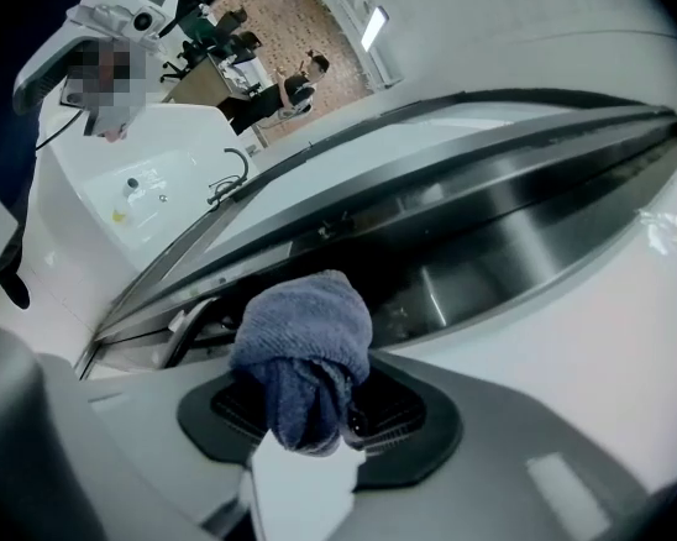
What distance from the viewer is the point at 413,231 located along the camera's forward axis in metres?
0.14

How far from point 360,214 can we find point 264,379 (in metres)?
0.15

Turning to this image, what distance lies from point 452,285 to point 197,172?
1.81 metres

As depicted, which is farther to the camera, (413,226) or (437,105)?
(437,105)

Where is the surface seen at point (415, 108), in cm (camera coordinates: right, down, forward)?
(70.3, -138.0, 123.4)

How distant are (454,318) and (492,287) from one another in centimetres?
3.3

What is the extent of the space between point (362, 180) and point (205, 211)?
3.243ft

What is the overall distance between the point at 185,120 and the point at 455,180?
168.5 centimetres

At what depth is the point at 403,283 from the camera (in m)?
0.13

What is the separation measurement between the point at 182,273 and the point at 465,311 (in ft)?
1.19

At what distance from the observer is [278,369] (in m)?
0.07

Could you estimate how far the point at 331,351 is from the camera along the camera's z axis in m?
0.07

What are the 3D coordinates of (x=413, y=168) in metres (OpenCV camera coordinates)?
(0.074, -0.097, 0.160)

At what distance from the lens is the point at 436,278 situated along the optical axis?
0.408 ft

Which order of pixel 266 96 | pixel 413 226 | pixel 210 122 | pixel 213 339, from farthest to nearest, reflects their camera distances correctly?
1. pixel 266 96
2. pixel 210 122
3. pixel 213 339
4. pixel 413 226

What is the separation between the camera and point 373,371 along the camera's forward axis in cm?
8.1

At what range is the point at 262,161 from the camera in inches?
84.50

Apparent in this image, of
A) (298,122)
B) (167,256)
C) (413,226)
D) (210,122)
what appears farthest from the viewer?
(298,122)

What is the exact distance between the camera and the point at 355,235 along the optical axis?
145 mm

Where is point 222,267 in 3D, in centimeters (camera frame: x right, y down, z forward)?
(-14.6, -0.2, 21.0)

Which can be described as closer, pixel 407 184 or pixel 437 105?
pixel 407 184

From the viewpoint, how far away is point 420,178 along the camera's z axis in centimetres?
16.0

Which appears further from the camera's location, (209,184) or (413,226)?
(209,184)
